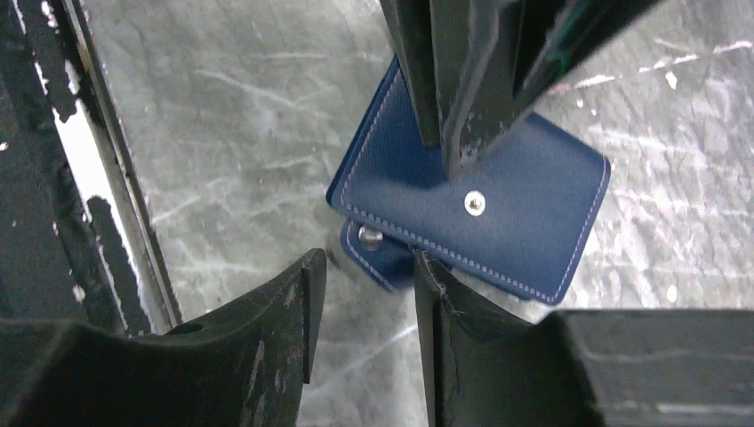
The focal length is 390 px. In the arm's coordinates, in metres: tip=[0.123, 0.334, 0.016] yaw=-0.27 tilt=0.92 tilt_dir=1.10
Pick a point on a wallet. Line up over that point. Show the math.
Wallet: pixel (501, 221)
Spot straight below the gripper: (367, 259)
Offset right in the image ≈ 0.053 m
Offset up in the image ≈ 0.015 m
Image right, in the arm's axes = (cos(yaw), sin(yaw)) = (cos(-0.27), sin(-0.27)) = (0.964, -0.267)
Image up, in the arm's axes = (-sin(yaw), cos(yaw)) = (0.267, 0.964)
Move = offset right * image right + offset up * image up = 0.053 * (0.964, -0.267) + 0.015 * (0.267, 0.964) = (0.055, 0.000) m
Goal = tip + move = (0.123, 0.334) + (0.055, 0.000) = (0.178, 0.334) m
Length of the move = sqrt(0.055^2 + 0.000^2) = 0.055 m
Lined up before the move (within 0.02 m)? 0.055 >= 0.02, so no
